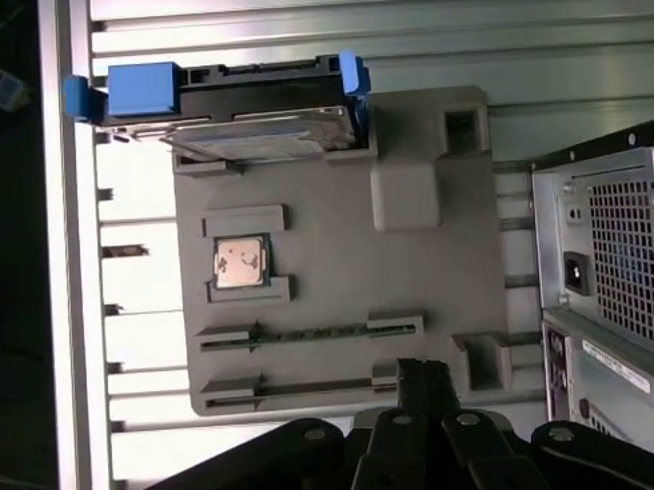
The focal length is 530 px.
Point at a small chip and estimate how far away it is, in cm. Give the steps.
Location: (239, 257)
Opposite edges: (215, 262), (266, 262)
Span in pixels = 266 - 215 = 51 px
Real span: about 3.3 cm
Distance from the camera = focal length * real span / span in pixels = 530 * 3.3 / 51 = 34.3 cm
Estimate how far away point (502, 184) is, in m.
0.37
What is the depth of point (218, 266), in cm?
34.8
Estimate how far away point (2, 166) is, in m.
1.15
